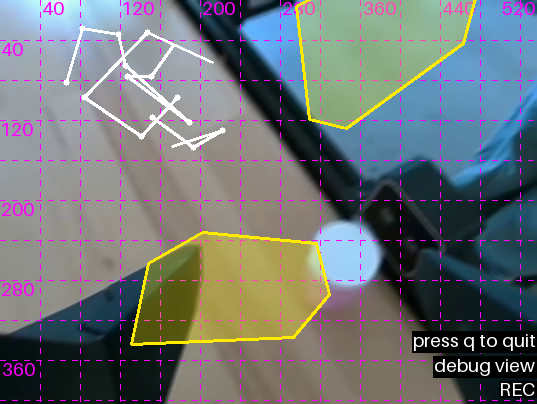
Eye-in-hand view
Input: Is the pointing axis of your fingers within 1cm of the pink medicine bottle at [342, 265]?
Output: No.
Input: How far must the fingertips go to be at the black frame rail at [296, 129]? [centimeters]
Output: 15.9cm.
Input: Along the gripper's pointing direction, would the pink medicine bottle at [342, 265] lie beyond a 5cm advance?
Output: No.
